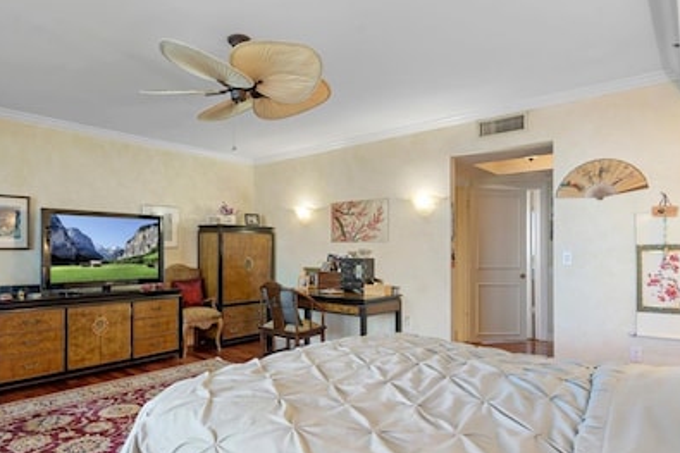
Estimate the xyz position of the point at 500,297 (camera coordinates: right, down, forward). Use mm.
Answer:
(2138, 1003, 6521)

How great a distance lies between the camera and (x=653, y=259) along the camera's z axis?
3882 mm

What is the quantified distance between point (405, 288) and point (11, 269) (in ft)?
13.6

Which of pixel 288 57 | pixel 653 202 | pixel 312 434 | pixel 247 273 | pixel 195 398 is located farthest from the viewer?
pixel 247 273

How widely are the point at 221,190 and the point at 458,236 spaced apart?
3.23 m

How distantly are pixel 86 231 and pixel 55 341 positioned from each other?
118 cm

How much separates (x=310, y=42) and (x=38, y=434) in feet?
10.3

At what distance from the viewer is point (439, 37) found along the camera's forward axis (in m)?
3.04

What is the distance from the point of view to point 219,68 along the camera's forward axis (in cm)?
226

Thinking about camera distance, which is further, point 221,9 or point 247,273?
point 247,273

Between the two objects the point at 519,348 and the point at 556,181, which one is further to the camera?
the point at 519,348

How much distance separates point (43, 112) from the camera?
13.3 feet

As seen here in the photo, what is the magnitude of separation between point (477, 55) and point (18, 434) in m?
4.08

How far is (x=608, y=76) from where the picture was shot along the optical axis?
12.8 feet

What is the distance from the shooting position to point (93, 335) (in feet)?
13.1

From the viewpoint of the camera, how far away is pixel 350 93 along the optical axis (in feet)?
13.0

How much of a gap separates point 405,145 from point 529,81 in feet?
4.87

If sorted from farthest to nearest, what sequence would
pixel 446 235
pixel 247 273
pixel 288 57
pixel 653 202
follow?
pixel 247 273 → pixel 446 235 → pixel 653 202 → pixel 288 57

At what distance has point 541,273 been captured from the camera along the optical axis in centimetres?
665

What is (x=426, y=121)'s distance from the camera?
4.94 m

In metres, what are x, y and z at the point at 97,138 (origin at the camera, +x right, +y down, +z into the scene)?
(-2.76, -0.99, 4.67)

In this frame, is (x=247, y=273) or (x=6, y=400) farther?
(x=247, y=273)

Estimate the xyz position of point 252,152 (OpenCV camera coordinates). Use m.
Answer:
(-1.27, -1.02, 6.12)
